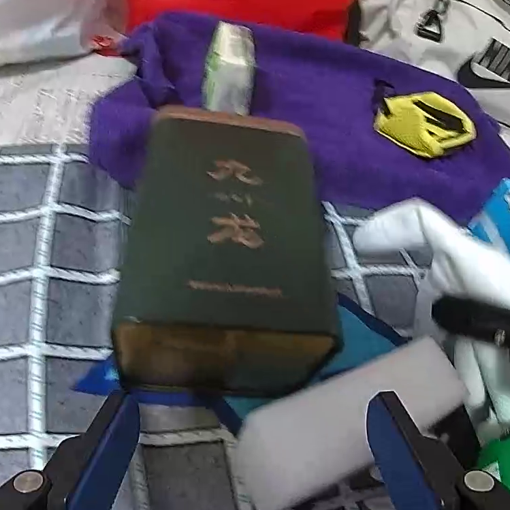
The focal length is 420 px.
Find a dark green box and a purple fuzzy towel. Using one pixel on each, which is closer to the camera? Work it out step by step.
Dark green box: at (222, 254), depth ≈ 14.3 cm
Purple fuzzy towel: at (328, 124), depth ≈ 31.4 cm
Comparison: 14.3 < 31.4
Closer: dark green box
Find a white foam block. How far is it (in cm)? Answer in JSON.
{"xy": [348, 424], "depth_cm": 12.4}
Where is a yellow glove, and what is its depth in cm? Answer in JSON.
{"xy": [427, 124], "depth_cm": 33.1}
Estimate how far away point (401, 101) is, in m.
0.348
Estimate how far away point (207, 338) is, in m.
0.133
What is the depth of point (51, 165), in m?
0.213
